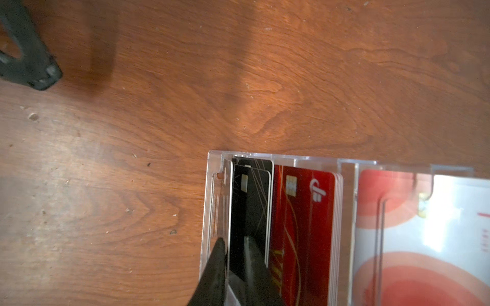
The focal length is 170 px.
**right shift needed to reach the red credit card at 305,225?**
Yes

**The red credit card at 305,225 is how far from the camera in mm? Leave out the unit.**
93

